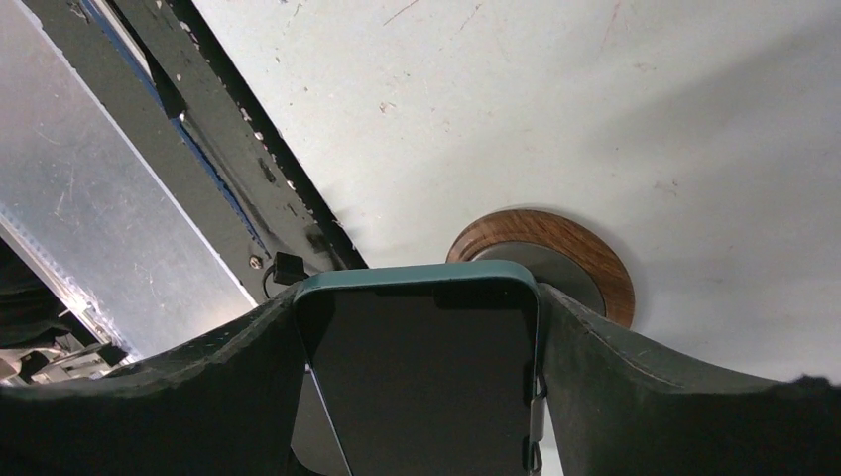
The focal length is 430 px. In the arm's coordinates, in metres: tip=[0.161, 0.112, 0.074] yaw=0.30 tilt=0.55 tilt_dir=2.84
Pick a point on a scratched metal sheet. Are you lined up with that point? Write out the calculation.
Scratched metal sheet: at (97, 227)
Where the gripper would land: (491, 201)
Offset right in the image ~ -0.389 m
Offset up in the image ~ -0.115 m
Image right, in the arm's axes = (cos(yaw), sin(yaw)) = (cos(0.30), sin(0.30)) = (0.955, 0.296)
Image up, in the arm's axes = (-sin(yaw), cos(yaw)) = (-0.296, 0.955)
Move = offset right * image right + offset up * image up = -0.389 * (0.955, 0.296) + (-0.115) * (-0.296, 0.955) = (-0.337, -0.225) m
Target = tip + move = (0.161, 0.112) + (-0.337, -0.225) = (-0.176, -0.113) m
Length of the move = sqrt((-0.337)**2 + (-0.225)**2) = 0.405 m
Lined up (within 0.02 m)? 0.405 >= 0.02, so no
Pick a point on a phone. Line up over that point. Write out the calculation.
Phone: at (419, 332)
Where the gripper would land: (491, 201)
Offset right in the image ~ 0.009 m, ignoring height (the point only appears left of the landing spot because of the viewpoint)
Offset up in the image ~ 0.002 m
Image right, in the arm's axes = (cos(yaw), sin(yaw)) = (cos(0.30), sin(0.30)) = (0.955, 0.296)
Image up, in the arm's axes = (-sin(yaw), cos(yaw)) = (-0.296, 0.955)
Move = offset right * image right + offset up * image up = 0.009 * (0.955, 0.296) + 0.002 * (-0.296, 0.955) = (0.008, 0.005) m
Target = tip + move = (0.161, 0.112) + (0.008, 0.005) = (0.169, 0.117) m
Length of the move = sqrt(0.008**2 + 0.005**2) = 0.009 m
Lined up already (within 0.02 m)? 0.009 < 0.02, so yes
